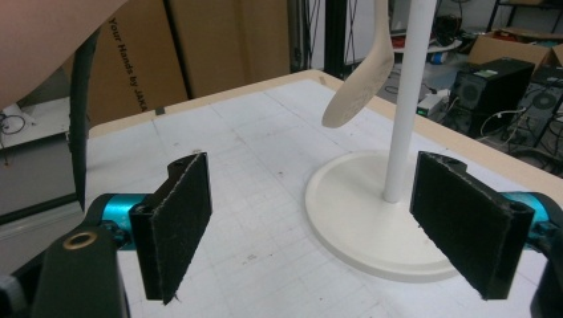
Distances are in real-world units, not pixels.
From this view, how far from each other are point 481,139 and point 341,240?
1.760m

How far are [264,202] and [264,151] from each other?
12.1 centimetres

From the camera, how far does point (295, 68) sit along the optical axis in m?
2.597

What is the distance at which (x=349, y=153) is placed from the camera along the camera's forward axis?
1.501 ft

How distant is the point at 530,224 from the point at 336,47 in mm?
1682

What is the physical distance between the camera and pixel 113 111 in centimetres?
178.4

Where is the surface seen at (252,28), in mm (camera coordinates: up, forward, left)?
(912, 2011, 198)

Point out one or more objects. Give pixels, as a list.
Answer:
- spoon (359, 82)

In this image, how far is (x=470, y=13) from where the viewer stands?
10.614 feet

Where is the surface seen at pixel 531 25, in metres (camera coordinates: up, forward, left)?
(1.331, 2.870, -2.503)

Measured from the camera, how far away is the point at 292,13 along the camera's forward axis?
2.252m

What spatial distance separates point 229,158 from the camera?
469mm

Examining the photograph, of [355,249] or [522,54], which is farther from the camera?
[522,54]

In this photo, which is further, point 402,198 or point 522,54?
point 522,54

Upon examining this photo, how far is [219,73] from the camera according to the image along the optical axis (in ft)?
6.617

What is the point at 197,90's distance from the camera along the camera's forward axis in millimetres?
1973

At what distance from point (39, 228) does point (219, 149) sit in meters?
1.271

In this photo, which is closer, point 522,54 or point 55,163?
point 55,163
